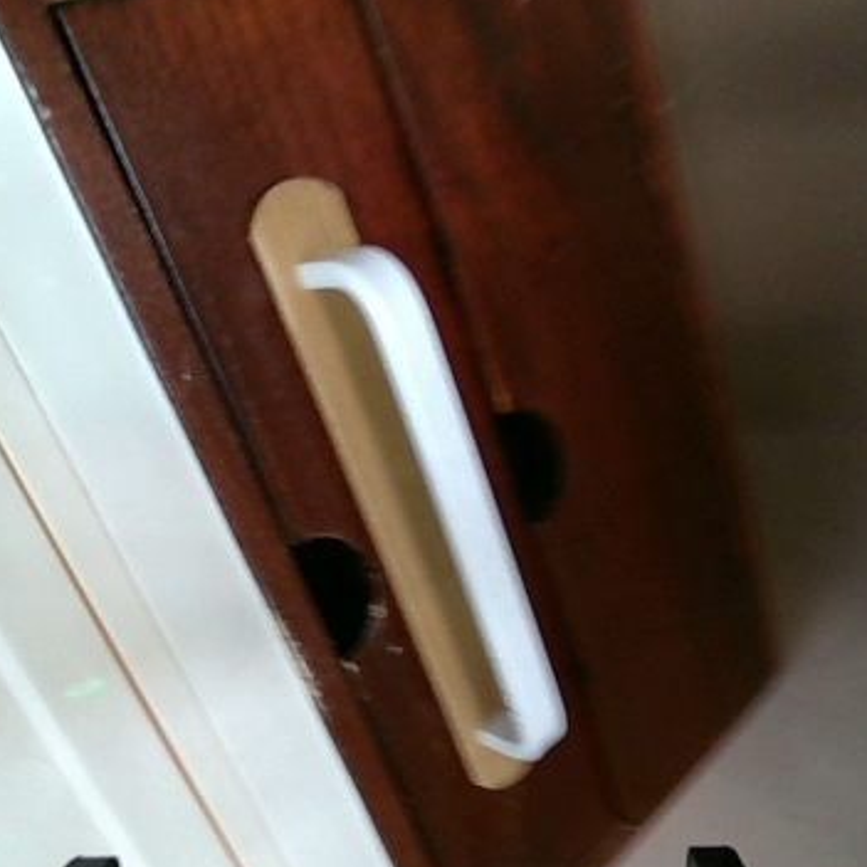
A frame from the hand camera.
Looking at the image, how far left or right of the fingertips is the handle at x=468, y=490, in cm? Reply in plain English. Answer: About 1.2cm to the right, I think.
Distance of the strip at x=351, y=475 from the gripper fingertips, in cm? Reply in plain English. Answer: Something like 13.1cm.
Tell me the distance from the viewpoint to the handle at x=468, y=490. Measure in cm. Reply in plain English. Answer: 26.5cm or so.
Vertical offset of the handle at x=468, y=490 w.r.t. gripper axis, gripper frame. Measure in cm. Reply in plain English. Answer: Should be 4.1cm up.
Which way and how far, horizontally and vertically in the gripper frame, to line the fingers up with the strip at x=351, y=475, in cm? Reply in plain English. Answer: You'd move 2.1cm to the left and 4.4cm up.
